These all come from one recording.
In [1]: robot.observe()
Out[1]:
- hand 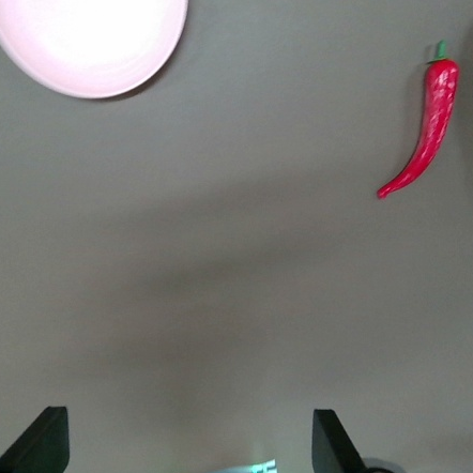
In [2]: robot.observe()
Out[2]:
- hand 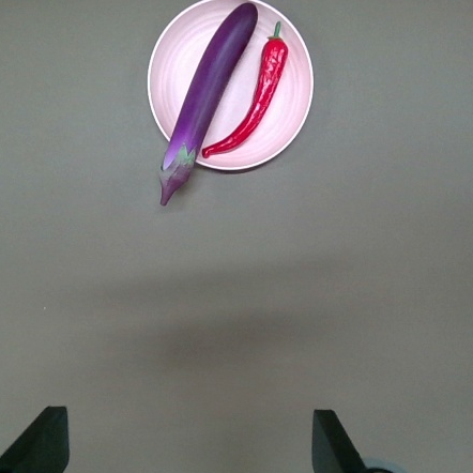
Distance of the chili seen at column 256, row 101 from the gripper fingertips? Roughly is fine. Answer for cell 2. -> ~42cm.
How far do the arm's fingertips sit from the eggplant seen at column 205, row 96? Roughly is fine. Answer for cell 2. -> ~40cm.
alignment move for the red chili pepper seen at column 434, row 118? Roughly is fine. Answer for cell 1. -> 25cm to the right, 19cm up.
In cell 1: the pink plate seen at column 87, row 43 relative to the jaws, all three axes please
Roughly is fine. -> 13cm to the left, 26cm up, 29cm forward.
